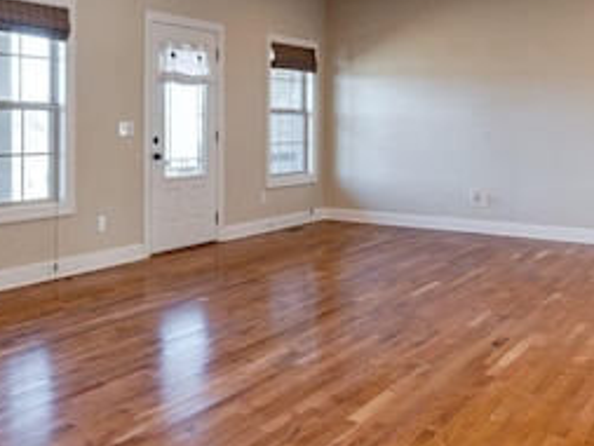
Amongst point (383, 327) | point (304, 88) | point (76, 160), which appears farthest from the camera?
point (304, 88)

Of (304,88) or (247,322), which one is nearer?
(247,322)

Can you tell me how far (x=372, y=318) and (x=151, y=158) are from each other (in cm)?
269

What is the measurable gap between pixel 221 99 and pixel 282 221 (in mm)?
1704

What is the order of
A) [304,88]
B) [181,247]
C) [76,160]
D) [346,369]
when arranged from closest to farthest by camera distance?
[346,369] → [76,160] → [181,247] → [304,88]

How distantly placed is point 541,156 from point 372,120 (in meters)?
1.93

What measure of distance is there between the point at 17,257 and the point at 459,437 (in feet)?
11.5

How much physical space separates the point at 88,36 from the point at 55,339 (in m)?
2.59

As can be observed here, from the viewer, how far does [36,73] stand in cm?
519

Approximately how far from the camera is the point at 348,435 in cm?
294

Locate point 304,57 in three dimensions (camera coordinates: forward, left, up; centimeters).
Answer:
(805, -7, 192)

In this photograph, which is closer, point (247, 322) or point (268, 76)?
point (247, 322)

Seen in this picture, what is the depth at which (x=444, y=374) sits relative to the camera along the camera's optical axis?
3601mm

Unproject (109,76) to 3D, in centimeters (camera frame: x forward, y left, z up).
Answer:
(572, 155, 122)

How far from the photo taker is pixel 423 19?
780 cm

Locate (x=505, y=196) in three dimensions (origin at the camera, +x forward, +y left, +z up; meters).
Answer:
(7.60, -2.16, 0.32)

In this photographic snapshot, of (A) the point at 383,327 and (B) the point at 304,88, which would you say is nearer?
(A) the point at 383,327

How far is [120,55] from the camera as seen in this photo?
5.80 metres

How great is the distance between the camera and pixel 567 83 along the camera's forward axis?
715cm

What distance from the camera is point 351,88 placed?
8.42 meters

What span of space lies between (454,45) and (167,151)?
3.38 m

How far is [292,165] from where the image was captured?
8.26 metres

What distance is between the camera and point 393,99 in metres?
8.15
